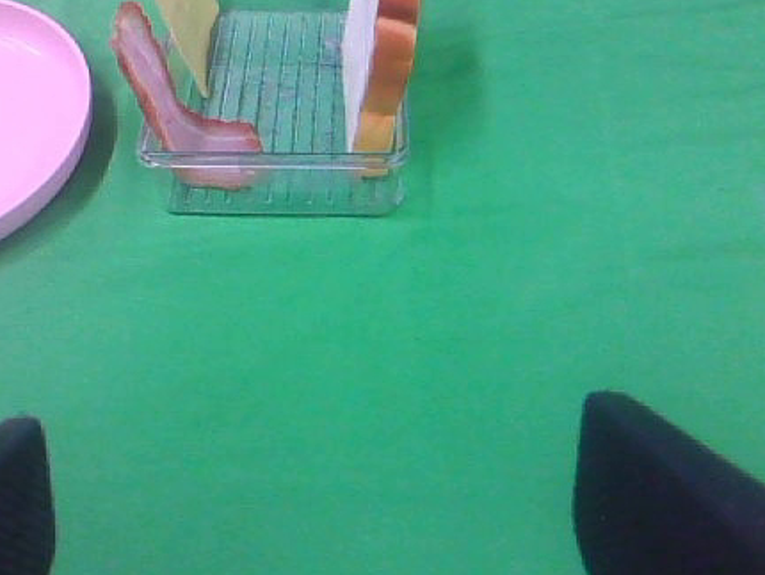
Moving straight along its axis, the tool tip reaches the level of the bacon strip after 359 mm.
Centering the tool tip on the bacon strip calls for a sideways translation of 58 mm to the left.
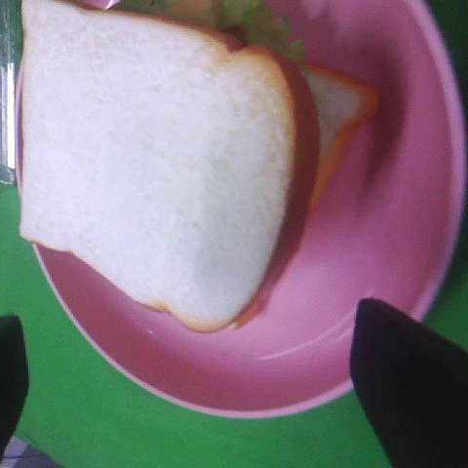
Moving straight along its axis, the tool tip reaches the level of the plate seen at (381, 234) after 66 mm.
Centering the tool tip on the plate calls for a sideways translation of 69 mm to the right.
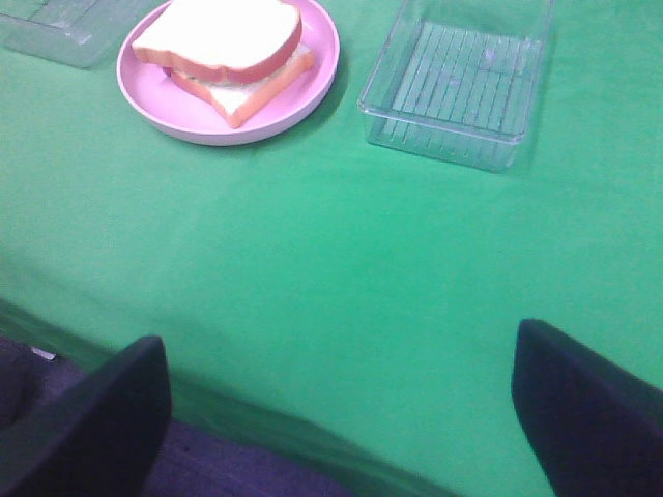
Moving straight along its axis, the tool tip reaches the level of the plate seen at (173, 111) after 394 mm.
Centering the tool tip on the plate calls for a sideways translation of 142 mm to the left.
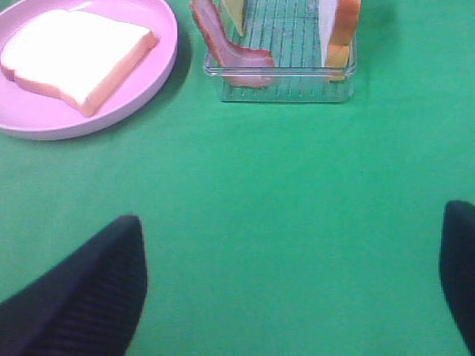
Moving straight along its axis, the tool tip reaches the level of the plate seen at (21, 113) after 344 mm.
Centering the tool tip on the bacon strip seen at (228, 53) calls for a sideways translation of 48 mm to the left.
